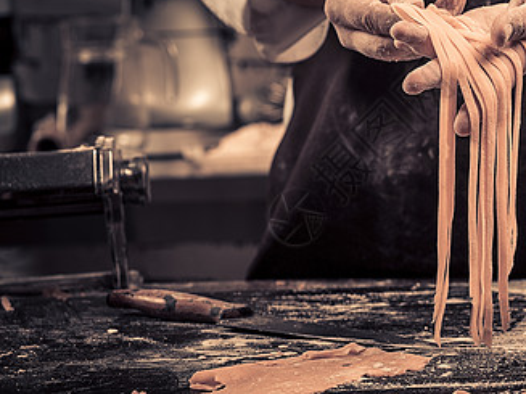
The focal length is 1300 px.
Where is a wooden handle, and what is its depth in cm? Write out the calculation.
Location: (176, 304)
Endpoints: (106, 298), (250, 314)
Size in the image = √((250 − 106)² + (314 − 298)²) = 145 px
True size ≈ 12.5 cm
Depth = focal length × true size ÷ size in the image = 1300 × 12.5 ÷ 145 = 112.1 cm
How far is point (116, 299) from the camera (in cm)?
117.3
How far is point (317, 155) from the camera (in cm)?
135.4
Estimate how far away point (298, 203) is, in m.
1.36
